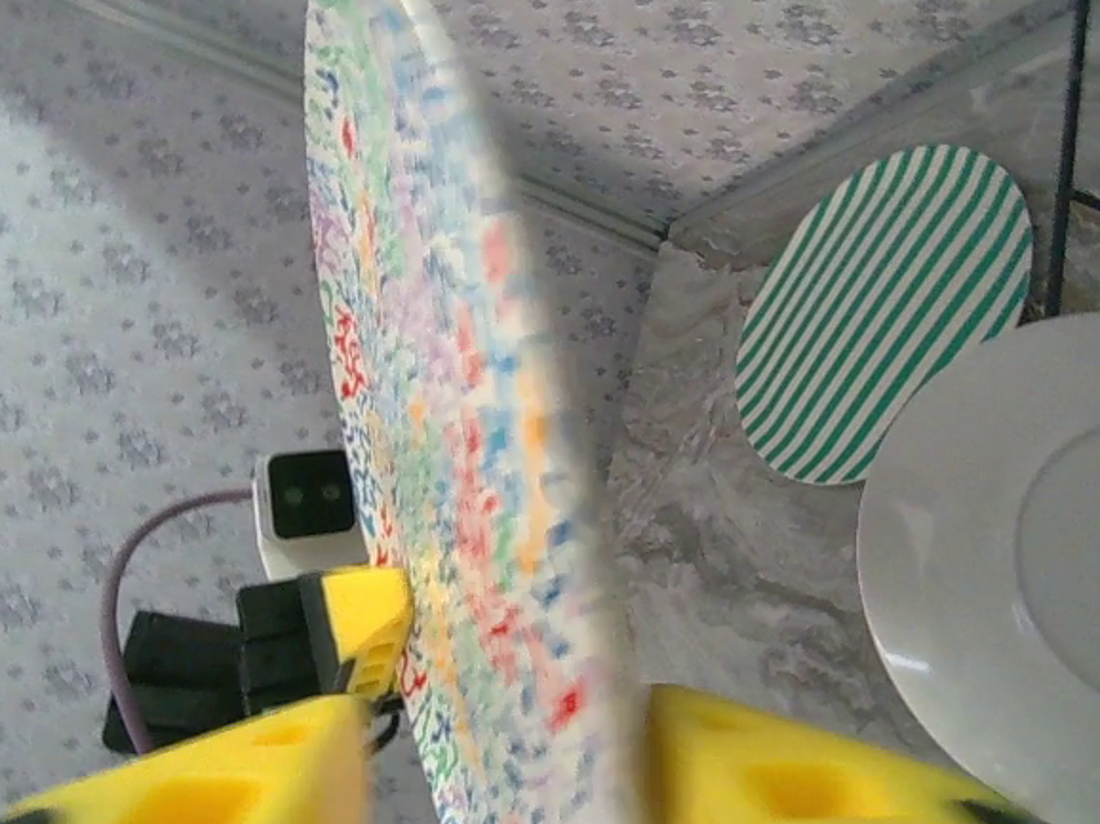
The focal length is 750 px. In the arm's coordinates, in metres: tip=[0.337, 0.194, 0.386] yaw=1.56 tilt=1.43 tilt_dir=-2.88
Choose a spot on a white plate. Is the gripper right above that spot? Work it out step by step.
White plate: pixel (979, 516)
Going straight down, the gripper lands: right of the image
Offset right in the image ≈ -0.029 m
Offset up in the image ≈ 0.139 m
Image right, in the arm's axes = (cos(yaw), sin(yaw)) = (cos(1.56), sin(1.56)) = (0.011, 1.000)
Image up, in the arm's axes = (-sin(yaw), cos(yaw)) = (-1.000, 0.011)
Move = offset right × image right + offset up × image up = -0.029 × (0.011, 1.000) + 0.139 × (-1.000, 0.011) = (-0.139, -0.027) m
New position = tip + move = (0.337, 0.194) + (-0.139, -0.027) = (0.198, 0.167) m
Length of the move = √((-0.139)² + (-0.027)²) = 0.142 m
Lined up (within 0.02 m)? 0.142 ≥ 0.02, so no
